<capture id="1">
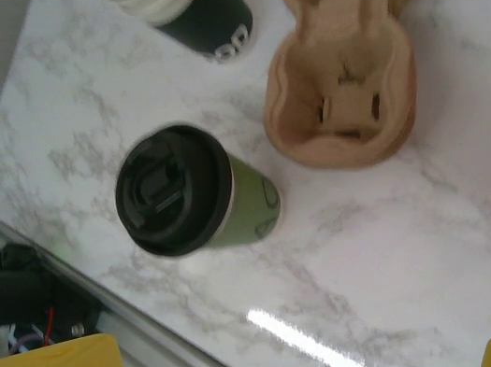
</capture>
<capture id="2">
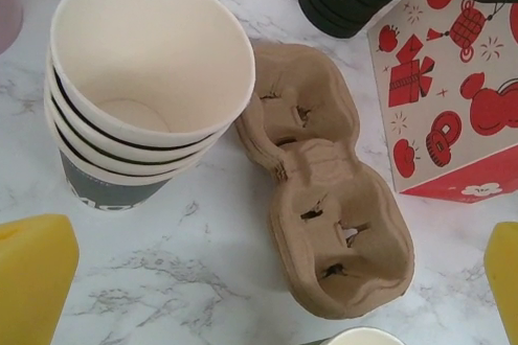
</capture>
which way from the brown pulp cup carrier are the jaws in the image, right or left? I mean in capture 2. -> left
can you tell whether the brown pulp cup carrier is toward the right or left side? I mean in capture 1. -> right
